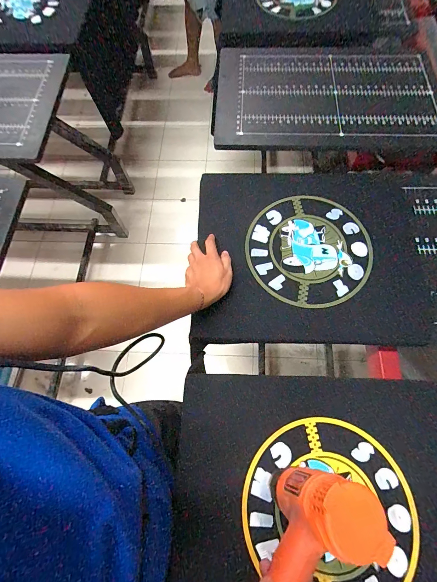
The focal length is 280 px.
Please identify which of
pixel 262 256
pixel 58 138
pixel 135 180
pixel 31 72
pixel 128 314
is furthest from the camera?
pixel 135 180

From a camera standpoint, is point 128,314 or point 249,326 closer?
point 128,314

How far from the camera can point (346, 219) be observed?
62.4 centimetres

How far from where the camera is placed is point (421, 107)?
73.3cm

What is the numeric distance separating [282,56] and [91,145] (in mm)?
1320

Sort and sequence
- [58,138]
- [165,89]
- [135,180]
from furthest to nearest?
1. [165,89]
2. [135,180]
3. [58,138]

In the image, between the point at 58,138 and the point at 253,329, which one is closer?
the point at 253,329

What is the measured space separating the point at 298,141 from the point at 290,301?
449 mm

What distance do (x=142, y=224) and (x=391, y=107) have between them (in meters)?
1.355

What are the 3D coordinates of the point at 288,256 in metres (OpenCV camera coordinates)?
(0.148, -0.072, 0.595)

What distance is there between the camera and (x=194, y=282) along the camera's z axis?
21.67 inches

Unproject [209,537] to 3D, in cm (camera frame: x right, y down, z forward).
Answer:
(-1.2, 33.5, 37.8)

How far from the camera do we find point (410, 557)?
15.90 inches

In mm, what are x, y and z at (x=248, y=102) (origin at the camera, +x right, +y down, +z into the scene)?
(85, -533, 802)

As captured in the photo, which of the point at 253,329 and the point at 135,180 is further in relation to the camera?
the point at 135,180

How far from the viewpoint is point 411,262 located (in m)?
0.579

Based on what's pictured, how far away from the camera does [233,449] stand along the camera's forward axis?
462mm

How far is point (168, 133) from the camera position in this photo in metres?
2.054

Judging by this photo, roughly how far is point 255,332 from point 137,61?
219.1 centimetres

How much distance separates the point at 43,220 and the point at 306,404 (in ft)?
6.395

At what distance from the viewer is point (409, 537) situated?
0.413m

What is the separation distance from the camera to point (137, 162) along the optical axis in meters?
2.033

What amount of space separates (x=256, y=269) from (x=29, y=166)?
118.6 cm
